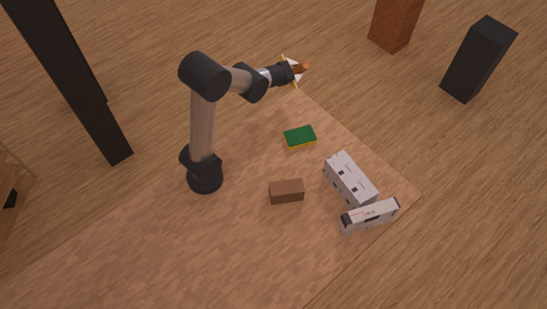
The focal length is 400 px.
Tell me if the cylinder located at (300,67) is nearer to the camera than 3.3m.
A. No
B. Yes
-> B.
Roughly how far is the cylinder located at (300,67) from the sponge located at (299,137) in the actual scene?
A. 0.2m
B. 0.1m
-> A.
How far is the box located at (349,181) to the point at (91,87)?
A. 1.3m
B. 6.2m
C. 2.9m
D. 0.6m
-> A.
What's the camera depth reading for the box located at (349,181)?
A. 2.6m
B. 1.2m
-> B.
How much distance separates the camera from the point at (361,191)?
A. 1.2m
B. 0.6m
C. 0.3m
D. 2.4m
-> A.
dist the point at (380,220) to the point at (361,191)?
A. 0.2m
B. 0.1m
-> B.
